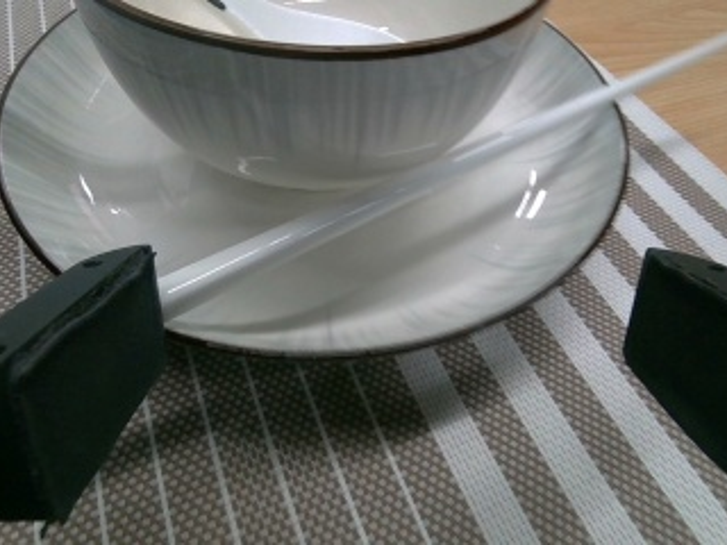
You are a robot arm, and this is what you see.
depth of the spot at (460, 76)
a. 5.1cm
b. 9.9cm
b
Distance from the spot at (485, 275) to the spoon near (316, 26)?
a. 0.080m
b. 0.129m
b
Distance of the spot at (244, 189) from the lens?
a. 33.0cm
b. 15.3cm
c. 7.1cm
b
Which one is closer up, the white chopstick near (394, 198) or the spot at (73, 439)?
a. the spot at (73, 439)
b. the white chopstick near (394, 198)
a
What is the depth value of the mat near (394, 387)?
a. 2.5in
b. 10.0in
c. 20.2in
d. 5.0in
d
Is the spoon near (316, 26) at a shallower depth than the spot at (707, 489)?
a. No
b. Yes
a
